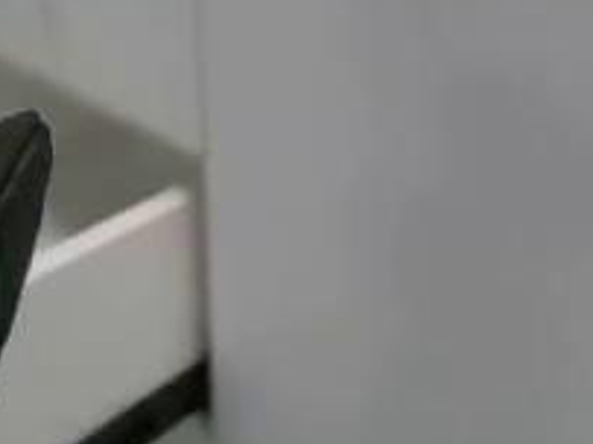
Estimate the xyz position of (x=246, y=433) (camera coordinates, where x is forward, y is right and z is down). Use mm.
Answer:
(637, -32, 140)

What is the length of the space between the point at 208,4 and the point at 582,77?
0.686 ft

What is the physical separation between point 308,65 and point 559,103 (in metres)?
0.13

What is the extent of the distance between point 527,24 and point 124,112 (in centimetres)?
28.9

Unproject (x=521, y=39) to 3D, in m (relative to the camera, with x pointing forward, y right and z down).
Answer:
(0.370, 0.090, -0.072)

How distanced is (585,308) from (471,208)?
0.07 meters

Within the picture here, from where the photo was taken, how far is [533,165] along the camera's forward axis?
0.39 meters

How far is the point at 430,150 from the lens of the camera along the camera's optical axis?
42.6 cm

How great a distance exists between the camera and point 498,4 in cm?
37.1

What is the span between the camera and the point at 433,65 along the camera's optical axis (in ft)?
1.33

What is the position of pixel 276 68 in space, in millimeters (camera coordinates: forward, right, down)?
(473, -10, -76)

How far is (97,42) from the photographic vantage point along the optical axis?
1.859 ft

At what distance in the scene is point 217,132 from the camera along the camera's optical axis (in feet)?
1.73

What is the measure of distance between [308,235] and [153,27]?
0.471 ft

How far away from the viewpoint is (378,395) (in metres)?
0.53

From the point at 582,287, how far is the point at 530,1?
126mm

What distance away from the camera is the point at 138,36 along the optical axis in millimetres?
538

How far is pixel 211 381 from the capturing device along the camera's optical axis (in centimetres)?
64.7
